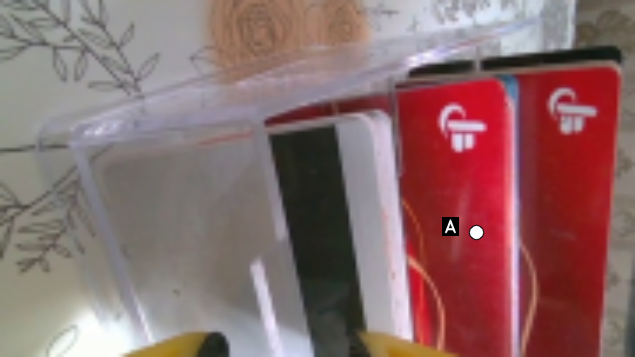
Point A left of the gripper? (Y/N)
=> N
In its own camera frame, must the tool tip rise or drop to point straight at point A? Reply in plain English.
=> Up from the camera's view.
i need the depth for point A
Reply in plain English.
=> 10.2 centimeters.
